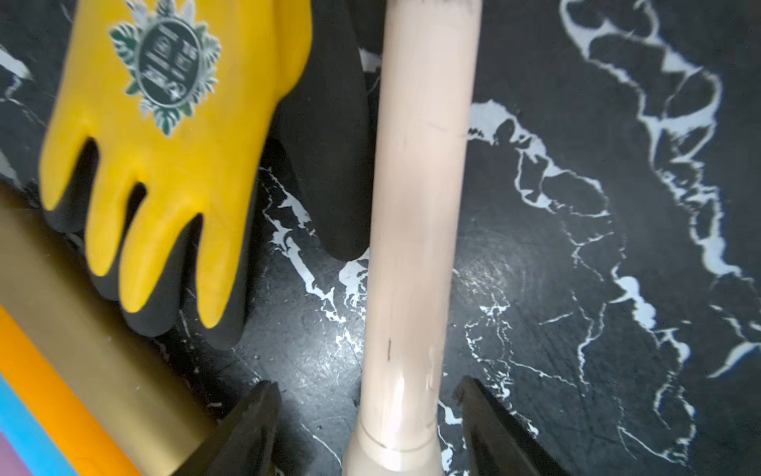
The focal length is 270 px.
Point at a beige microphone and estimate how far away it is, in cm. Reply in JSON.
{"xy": [415, 206], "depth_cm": 8.8}
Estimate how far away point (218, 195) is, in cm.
10.1
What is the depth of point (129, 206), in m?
0.114
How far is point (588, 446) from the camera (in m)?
0.144
